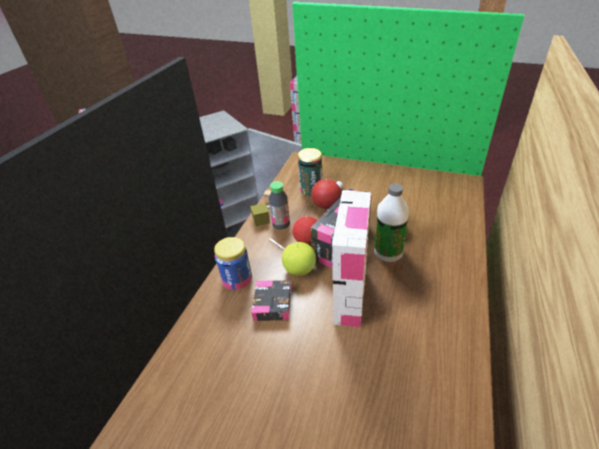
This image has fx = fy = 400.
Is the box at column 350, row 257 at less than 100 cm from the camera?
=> yes
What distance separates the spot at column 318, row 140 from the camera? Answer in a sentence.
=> The distance between the lens and the spot at column 318, row 140 is 141.2 cm.
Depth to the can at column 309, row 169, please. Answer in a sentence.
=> From the lens, the can at column 309, row 169 is about 107.4 cm away.
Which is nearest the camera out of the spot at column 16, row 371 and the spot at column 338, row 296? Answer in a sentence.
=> Comparing the spot at column 16, row 371 with the spot at column 338, row 296, the nearer to the camera is the spot at column 338, row 296.
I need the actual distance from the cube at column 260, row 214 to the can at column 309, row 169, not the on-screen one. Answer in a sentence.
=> The straight-line distance between the cube at column 260, row 214 and the can at column 309, row 169 is 18.1 cm.
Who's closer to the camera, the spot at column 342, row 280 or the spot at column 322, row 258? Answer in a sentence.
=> Of the spot at column 342, row 280 and the spot at column 322, row 258, the one in front from the camera's view is the spot at column 342, row 280.
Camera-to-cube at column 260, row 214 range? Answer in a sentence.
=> In camera coordinates, the cube at column 260, row 214 has a depth of 102.8 cm.
